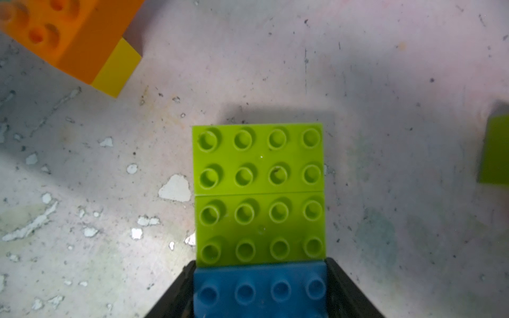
Input: How far in front of the tool tip does the orange brick at column 71, row 31 sit along the gripper's axis, ignoring sideways offset? Give it in centimeters.
Output: 2.4 cm.
Input: how far left or right do the fingers have to go to be in line with the blue brick at column 220, row 301
Give it in centimeters.
Output: Left: 1.6 cm.
Input: Give the depth of the green brick at column 246, row 223 relative to the camera. Give it in centimeters.
Output: 7.5 cm.
Input: Does the end effector have to travel left to line up with the orange brick at column 71, row 31? True or false?
Output: True.
